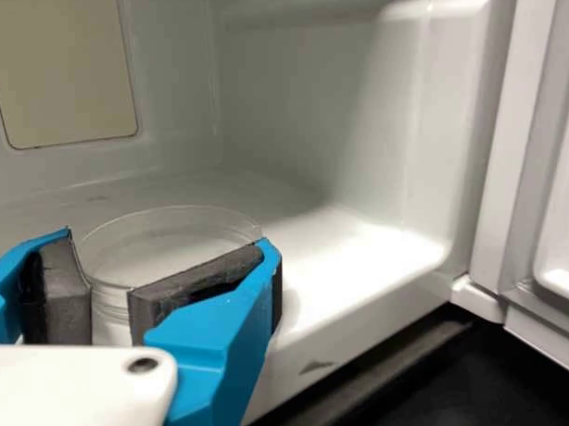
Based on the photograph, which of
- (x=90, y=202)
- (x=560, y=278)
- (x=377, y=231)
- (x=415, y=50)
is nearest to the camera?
(x=560, y=278)

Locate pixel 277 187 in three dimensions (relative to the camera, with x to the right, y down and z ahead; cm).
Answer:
(-0.6, -2.1, 34.6)

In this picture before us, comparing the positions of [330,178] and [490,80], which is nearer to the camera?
[490,80]

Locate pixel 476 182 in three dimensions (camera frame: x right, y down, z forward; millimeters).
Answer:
(100, -16, 220)

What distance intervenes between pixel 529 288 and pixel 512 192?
4.8 centimetres

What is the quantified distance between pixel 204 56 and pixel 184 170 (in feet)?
0.352

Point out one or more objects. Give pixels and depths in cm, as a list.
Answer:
- incubator (375, 235): 26.2 cm

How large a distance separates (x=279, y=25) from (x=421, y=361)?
0.244 meters

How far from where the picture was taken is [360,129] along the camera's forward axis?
264 mm

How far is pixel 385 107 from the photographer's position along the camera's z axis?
244 mm

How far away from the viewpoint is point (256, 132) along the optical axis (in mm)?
366

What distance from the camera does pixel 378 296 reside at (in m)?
0.206

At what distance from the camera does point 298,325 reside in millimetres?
182

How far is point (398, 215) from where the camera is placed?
10.02 inches

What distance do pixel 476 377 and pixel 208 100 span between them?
31.2 cm

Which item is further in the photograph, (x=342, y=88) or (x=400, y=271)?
(x=342, y=88)

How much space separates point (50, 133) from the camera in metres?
0.343

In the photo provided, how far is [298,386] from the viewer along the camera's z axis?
18.6 cm
